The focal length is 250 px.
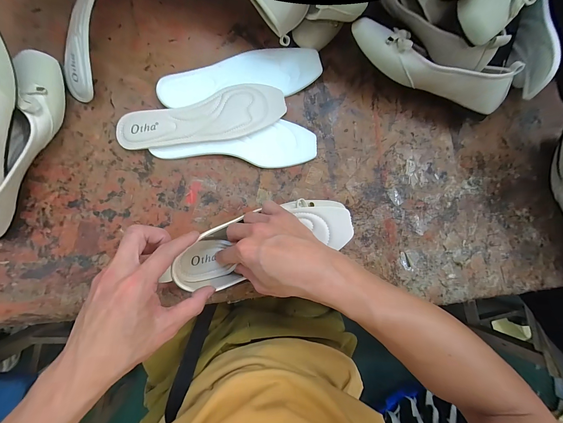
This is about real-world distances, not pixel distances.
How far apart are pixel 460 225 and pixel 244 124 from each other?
1.245ft

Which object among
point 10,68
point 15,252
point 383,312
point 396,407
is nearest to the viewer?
point 383,312

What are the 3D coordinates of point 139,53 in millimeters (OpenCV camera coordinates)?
(-212, -236, 367)

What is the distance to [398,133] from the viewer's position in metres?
0.397

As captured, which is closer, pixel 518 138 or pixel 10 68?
pixel 10 68

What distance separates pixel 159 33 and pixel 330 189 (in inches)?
13.83

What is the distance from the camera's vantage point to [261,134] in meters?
0.370

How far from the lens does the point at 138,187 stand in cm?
35.4

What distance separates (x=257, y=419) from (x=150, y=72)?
0.491 metres

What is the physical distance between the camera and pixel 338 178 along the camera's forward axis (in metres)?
0.386

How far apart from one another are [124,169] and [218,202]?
141 millimetres

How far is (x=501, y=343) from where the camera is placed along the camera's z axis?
799mm

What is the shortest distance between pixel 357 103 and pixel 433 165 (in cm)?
16.2

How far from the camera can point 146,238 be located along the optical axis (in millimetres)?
253

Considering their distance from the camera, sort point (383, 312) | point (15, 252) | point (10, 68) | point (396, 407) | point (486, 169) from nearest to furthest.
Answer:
point (383, 312) < point (10, 68) < point (15, 252) < point (486, 169) < point (396, 407)

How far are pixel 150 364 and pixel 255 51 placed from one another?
54.7 cm

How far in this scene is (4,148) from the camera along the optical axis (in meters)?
0.291

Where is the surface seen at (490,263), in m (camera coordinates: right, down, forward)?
(0.342, 0.085, 0.403)

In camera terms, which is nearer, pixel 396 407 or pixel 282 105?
pixel 282 105

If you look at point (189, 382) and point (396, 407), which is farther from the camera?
point (396, 407)

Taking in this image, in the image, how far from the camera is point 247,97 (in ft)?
1.202

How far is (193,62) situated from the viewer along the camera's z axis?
0.380 meters

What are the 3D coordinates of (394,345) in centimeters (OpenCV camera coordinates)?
(11.6, 13.8, 25.3)
